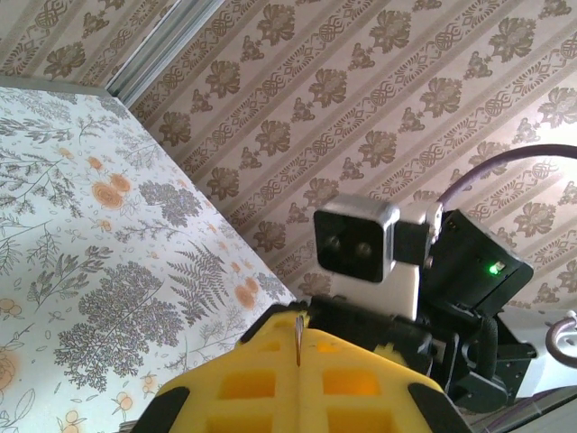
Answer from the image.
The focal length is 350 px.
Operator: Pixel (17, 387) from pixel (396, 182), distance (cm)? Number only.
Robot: 59.2
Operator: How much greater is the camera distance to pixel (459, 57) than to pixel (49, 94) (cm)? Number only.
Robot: 11.2
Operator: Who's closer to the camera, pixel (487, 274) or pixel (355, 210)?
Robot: pixel (355, 210)
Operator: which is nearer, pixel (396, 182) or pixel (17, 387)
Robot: pixel (17, 387)
